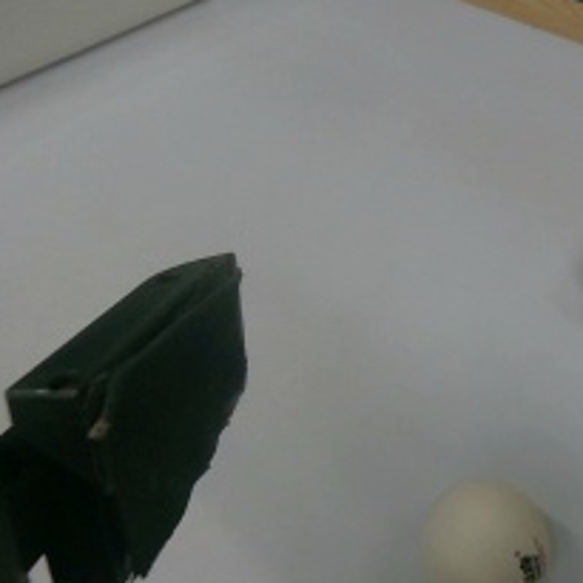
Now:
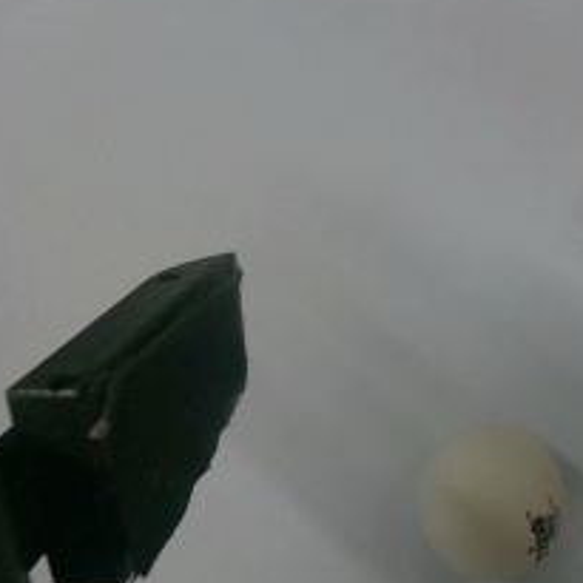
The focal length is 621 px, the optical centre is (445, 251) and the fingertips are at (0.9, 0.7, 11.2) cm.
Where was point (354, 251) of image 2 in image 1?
[348, 333]
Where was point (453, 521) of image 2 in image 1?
[442, 564]
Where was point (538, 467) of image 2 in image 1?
[525, 512]
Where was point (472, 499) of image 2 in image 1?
[461, 540]
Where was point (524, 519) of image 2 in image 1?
[513, 557]
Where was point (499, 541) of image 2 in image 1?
[489, 580]
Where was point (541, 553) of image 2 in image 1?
out of view
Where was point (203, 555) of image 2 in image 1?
out of view
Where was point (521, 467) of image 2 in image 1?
[508, 512]
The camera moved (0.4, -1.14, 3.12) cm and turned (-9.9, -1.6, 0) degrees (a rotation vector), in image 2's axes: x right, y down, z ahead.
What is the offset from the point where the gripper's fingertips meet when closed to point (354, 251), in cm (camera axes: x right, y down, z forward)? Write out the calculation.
Same point in image 1: (348, 333)
Lens distortion: small
With the camera's turn undone = (348, 333) rotated by (9.9, 1.6, 0) degrees = (366, 225)
Parallax in y = 225 - 251 = -26 px
Pixels from centre = 225 - 251 = -26 px
Depth = (focal length * move down - pixels from centre * move ahead) / parallax = (621 * (-1.14) - (-26) * 3.12) / (-26) = (-707.94 - (-81.12)) / (-26) = -626.82 / (-26) = 24.1 cm
Right of the camera = (x - centre x) * depth / focal length = (354 - 445) * 24.1 / 621 = -3.5 cm
Down from the camera = (y - centre y) * depth / focal length = (251 - 251) * 24.1 / 621 = 0.0 cm
Offset = (right, down, depth) - fingertips = (-3.5, 0.0, 24.1) - (0.9, 0.7, 11.2) = (-4.4, -0.7, 12.9) cm
Is that point where the fingertips would close? no
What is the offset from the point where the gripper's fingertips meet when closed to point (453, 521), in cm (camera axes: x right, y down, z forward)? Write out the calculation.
Same point in image 1: (442, 564)
Lens distortion: small
With the camera's turn undone = (442, 564) rotated by (9.9, 1.6, 0) degrees = (459, 439)
Parallax in y = 439 - 521 = -82 px
Pixels from centre = 439 - 251 = 188 px
Depth = (focal length * move down - pixels from centre * move ahead) / parallax = (621 * (-1.14) - 188 * 3.12) / (-82) = (-707.94 - 586.56) / (-82) = -1294.5 / (-82) = 15.8 cm
Right of the camera = (x - centre x) * depth / focal length = (453 - 445) * 15.8 / 621 = 0.2 cm
Down from the camera = (y - centre y) * depth / focal length = (521 - 251) * 15.8 / 621 = 6.9 cm
Offset = (right, down, depth) - fingertips = (0.2, 6.9, 15.8) - (0.9, 0.7, 11.2) = (-0.7, 6.2, 4.6) cm
Is that point where the fingertips would close? no
